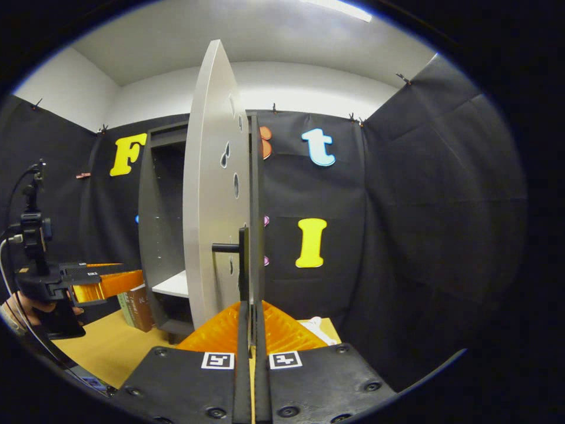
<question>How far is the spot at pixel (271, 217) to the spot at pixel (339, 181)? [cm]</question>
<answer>About 45.4 centimeters</answer>
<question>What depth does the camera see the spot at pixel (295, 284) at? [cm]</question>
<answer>About 101.9 centimeters</answer>
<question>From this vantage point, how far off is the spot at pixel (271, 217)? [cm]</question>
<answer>About 98.8 centimeters</answer>
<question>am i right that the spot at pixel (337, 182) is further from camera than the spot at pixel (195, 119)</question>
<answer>Yes</answer>
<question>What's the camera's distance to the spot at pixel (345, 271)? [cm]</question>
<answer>About 105.9 centimeters</answer>
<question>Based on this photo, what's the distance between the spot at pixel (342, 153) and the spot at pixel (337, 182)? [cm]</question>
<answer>About 20.7 centimeters</answer>
